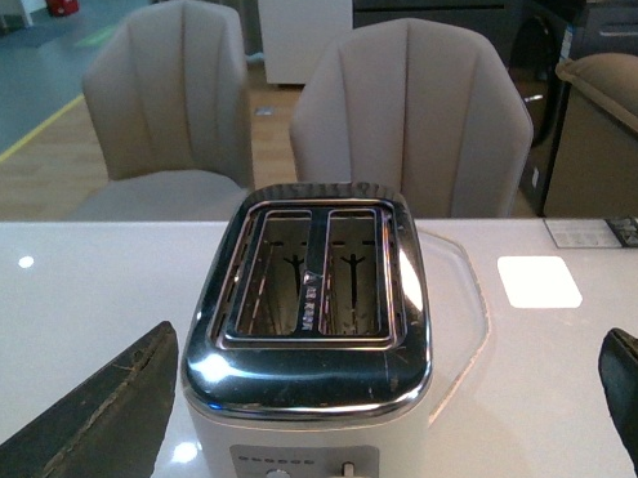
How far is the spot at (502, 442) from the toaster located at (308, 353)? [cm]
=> Around 26.1 cm.
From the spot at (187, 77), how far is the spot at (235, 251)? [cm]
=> 109.4 cm or so.
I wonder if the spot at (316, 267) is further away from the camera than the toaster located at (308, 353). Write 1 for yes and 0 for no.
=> 1
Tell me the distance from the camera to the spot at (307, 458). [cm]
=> About 28.7 cm from the camera.
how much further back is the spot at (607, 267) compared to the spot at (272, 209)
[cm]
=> Looks like 22.3 cm.
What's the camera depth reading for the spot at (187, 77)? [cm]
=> Its depth is about 135.1 cm.
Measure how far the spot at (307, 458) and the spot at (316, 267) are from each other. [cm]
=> roughly 12.9 cm
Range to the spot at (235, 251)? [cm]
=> Approximately 38.5 cm.
